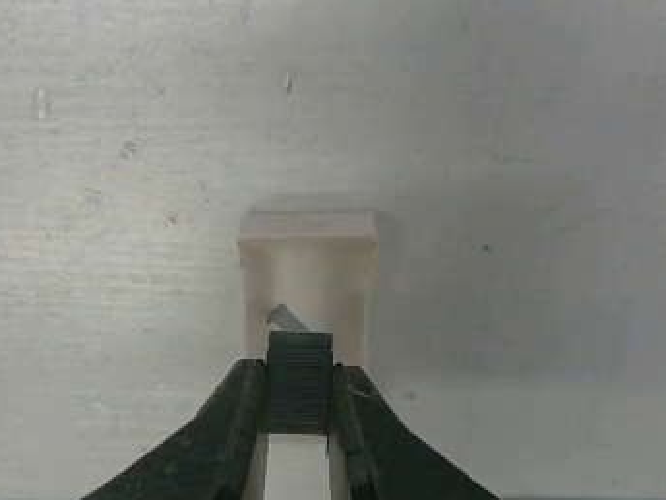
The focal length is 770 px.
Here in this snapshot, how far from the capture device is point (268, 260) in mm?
171

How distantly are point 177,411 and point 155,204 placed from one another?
0.174ft

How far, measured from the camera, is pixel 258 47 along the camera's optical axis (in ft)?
0.53

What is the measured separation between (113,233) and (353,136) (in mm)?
59

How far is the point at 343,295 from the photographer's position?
0.17m

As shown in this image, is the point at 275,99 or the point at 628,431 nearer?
the point at 275,99

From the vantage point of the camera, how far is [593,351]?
18.6 cm

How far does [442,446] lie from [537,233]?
59 mm

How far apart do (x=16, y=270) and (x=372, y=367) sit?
8.7 cm

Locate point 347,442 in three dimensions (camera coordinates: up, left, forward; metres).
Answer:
(-0.025, -0.002, 0.100)

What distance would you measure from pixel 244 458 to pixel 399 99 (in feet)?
0.32

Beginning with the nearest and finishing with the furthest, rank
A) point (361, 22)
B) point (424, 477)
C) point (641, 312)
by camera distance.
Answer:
1. point (424, 477)
2. point (361, 22)
3. point (641, 312)

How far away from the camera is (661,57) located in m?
0.17

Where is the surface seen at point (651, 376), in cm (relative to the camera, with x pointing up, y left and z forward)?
(-3.1, -7.9, 18.8)

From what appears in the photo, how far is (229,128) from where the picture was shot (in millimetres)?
168

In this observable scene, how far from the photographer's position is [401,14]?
16.1 cm

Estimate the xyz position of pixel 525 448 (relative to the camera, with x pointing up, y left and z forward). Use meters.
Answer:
(-0.051, -0.049, 0.194)

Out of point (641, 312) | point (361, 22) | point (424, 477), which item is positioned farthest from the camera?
point (641, 312)

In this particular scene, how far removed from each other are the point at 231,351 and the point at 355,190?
4.9 centimetres

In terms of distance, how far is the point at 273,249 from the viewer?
0.555 feet

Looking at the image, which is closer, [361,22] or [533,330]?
[361,22]

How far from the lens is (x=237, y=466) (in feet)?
0.30

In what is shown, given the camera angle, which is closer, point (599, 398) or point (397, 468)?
point (397, 468)
